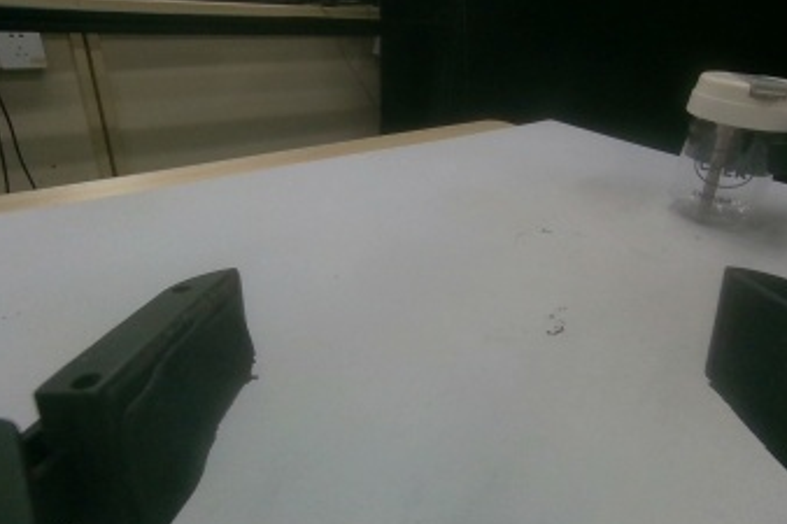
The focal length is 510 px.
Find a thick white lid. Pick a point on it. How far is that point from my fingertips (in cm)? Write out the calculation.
Where the fingertips would meet: at (471, 290), depth ≈ 11.4 cm
Thick white lid: at (748, 101), depth ≈ 36.6 cm
Forward = object depth − fingertip depth = 36.6 − 11.4 = 25.2 cm
Right of the fingertips ≈ 22.4 cm
Down from the fingertips ≈ -12.1 cm
Distance = √(forward² + right² + down²) = √(25.2² + 22.4² + (-12.1)²) = 35.8 cm
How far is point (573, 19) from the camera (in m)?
0.976
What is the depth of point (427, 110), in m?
1.581
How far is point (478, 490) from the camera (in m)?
0.183
